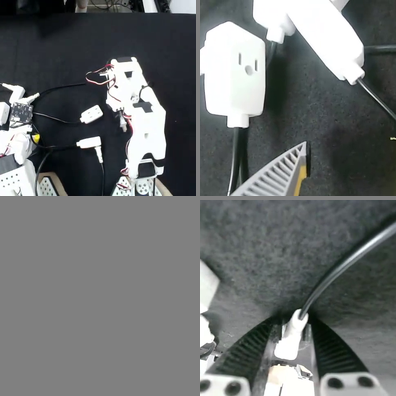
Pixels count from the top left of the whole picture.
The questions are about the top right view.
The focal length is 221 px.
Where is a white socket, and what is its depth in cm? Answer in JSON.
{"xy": [233, 73], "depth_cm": 11.9}
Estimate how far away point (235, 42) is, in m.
0.12
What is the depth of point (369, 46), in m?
0.13
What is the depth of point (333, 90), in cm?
13.8
